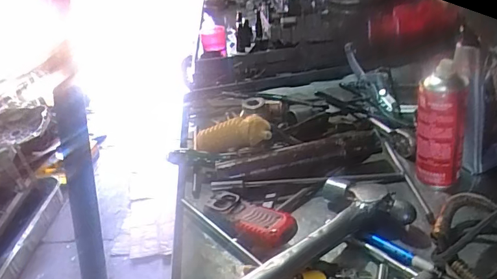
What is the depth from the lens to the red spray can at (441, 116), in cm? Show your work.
Edges: (444, 58), (436, 188)
Actual span parallel to the image plane ≈ 19.1 cm
Span in the image = √((444 − 436)² + (188 − 58)²) = 130 px
Focal length ≈ 460 px
Depth = focal length × actual span / span in the image = 460 × 19.1 / 130 = 67.6 cm
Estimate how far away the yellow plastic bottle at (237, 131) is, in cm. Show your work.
Edges: (194, 141), (271, 126)
Actual span parallel to the image plane ≈ 13.6 cm
Span in the image = √((271 − 194)² + (141 − 126)²) = 78 px
Depth = focal length × actual span / span in the image = 460 × 13.6 / 78 = 80.2 cm
